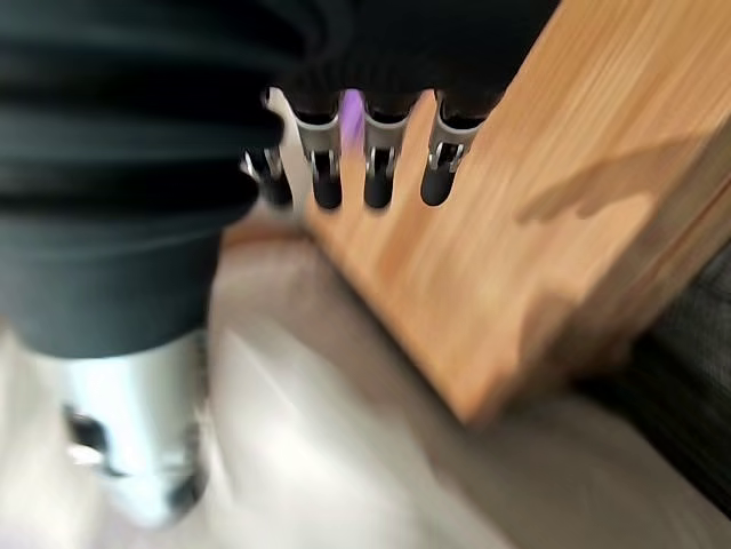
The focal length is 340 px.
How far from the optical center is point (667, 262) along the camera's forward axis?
223mm

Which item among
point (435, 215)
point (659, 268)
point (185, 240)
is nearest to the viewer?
point (185, 240)

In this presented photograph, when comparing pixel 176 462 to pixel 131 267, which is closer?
pixel 131 267

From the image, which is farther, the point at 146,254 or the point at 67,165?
the point at 146,254

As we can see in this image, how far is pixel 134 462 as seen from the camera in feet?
0.481

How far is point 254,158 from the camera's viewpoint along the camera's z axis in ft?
0.404

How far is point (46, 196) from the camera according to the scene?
0.166ft

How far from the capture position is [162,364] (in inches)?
4.62

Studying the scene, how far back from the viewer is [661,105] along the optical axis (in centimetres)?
16.9

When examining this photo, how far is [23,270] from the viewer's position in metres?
0.078

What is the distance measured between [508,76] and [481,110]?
15 mm

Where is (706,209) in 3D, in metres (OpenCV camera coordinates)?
(0.198, -0.044, 0.192)

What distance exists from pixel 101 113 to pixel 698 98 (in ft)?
0.758

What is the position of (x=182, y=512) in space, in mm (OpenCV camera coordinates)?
(-97, 125, 192)

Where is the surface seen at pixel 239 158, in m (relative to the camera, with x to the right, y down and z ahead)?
(-0.021, -0.023, 0.062)

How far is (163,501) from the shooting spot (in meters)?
0.173

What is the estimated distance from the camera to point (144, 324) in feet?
0.328

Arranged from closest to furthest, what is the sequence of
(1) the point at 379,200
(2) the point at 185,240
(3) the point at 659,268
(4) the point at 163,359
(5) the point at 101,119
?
(5) the point at 101,119
(2) the point at 185,240
(4) the point at 163,359
(1) the point at 379,200
(3) the point at 659,268

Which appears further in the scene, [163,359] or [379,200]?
[379,200]

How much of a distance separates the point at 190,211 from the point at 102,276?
0.040 m

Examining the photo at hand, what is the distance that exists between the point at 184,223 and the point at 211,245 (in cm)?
3.5

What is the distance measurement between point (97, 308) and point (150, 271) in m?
0.018

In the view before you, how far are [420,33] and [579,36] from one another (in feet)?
0.722
